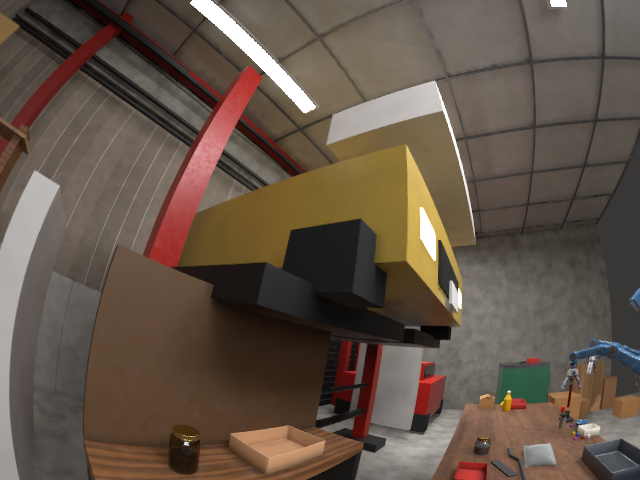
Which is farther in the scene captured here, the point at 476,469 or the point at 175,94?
the point at 175,94

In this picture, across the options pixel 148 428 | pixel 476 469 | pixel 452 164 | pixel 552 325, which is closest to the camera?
pixel 148 428

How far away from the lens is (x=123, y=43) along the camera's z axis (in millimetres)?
2048

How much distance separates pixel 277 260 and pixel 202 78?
3703 millimetres

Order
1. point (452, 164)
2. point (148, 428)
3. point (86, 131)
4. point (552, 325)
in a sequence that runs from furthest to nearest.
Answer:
point (552, 325) → point (86, 131) → point (452, 164) → point (148, 428)

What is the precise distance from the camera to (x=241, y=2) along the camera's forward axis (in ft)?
6.847

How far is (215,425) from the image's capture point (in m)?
0.765

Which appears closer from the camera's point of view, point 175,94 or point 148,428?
point 148,428

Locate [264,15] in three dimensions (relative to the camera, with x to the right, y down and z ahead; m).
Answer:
(-0.684, -2.766, 2.275)

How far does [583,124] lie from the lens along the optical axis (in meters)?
2.284

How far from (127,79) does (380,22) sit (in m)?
3.270

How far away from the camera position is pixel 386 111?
1.518 m

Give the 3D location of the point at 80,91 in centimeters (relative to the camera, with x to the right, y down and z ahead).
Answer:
(-302.5, -187.5, 184.3)

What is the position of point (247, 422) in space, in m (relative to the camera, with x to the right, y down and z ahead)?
(-0.312, 0.786, 0.886)

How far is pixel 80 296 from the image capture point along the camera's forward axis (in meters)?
1.901

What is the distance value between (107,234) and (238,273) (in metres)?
2.659

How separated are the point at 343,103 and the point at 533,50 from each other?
290.6 centimetres

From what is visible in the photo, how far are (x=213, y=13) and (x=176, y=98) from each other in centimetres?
138.6

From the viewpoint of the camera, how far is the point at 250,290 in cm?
74.8

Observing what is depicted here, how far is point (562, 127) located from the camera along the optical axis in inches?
100.79

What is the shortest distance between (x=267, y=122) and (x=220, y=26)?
1948mm

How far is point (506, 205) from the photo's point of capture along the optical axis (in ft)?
15.904
